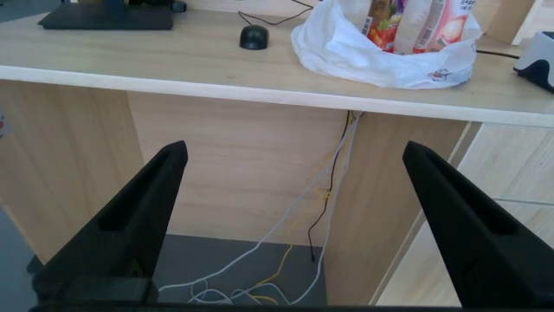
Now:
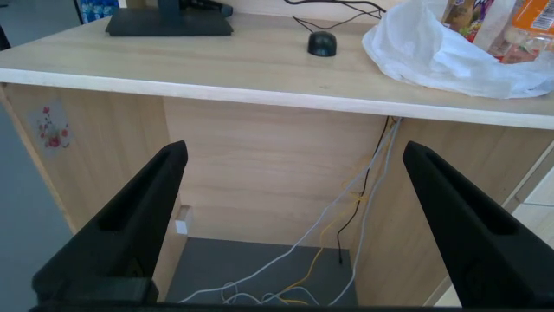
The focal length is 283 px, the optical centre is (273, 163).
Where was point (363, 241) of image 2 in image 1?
[331, 237]
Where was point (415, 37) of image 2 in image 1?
[325, 29]
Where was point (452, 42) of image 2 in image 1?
[344, 32]
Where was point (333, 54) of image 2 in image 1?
[264, 47]
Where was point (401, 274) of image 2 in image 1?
[356, 268]
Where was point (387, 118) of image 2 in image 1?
[347, 114]
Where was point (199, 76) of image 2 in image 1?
[113, 67]
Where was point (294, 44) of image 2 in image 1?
[232, 38]
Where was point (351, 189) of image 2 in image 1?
[317, 185]
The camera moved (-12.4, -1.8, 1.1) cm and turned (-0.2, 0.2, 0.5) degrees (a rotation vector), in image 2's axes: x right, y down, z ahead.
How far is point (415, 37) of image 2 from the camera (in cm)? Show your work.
In image 1: (325, 29)
Lens distortion: small
With the camera's turn undone = (325, 29) rotated by (0.2, -0.2, -0.5) degrees = (323, 27)
Shift in x = 323 - 415 = -92 px
Pixels from centre = 323 - 273 = 50 px
Depth = (focal length * move right - pixels from centre * move ahead) / shift = (283 * (-12.4) - 50 * 1.1) / (-92) = (-3509.2 - 55) / (-92) = -3564.2 / (-92) = 38.7 cm
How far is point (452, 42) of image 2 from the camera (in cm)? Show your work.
In image 1: (344, 32)
Lens distortion: small
With the camera's turn undone = (344, 32) rotated by (0.2, -0.2, -0.5) degrees = (342, 30)
Shift in x = 342 - 452 = -110 px
Pixels from centre = 342 - 273 = 69 px
Depth = (focal length * move right - pixels from centre * move ahead) / shift = (283 * (-12.4) - 69 * 1.1) / (-110) = (-3509.2 - 75.9) / (-110) = -3585.1 / (-110) = 32.6 cm
